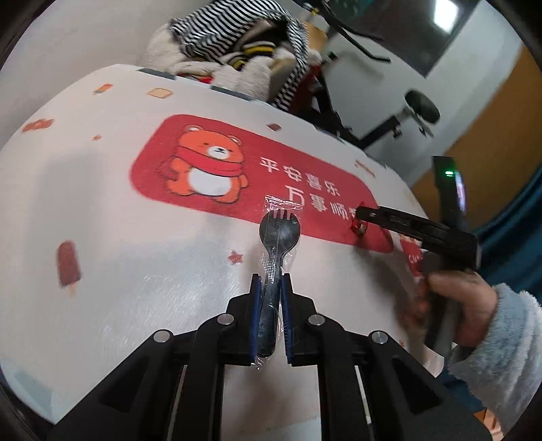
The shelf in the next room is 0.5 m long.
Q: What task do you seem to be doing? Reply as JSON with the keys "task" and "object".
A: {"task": "handling a wrapped utensil over a table", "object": "black fork-like utensil in clear plastic"}
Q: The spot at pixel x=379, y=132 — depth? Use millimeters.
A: 840
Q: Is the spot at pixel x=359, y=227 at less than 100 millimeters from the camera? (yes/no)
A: no
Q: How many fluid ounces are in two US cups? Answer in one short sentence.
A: Two US cups hold 16 US fluid ounces.
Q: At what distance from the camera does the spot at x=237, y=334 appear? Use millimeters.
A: 70
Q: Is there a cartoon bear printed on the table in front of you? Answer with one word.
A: Yes
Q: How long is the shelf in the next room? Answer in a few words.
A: 0.5 m long.
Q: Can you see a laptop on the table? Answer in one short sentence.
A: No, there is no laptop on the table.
